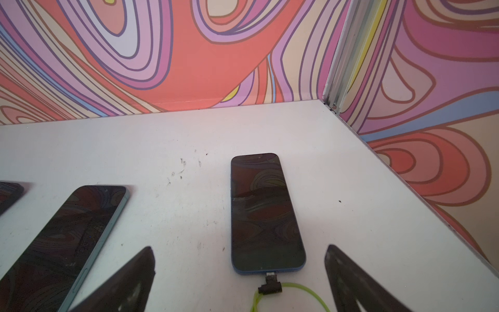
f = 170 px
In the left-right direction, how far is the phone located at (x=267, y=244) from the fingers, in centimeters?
2.6 cm to the right
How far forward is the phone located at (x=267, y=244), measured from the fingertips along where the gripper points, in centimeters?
5.7 cm
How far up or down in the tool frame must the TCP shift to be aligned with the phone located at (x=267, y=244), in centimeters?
6.4 cm down
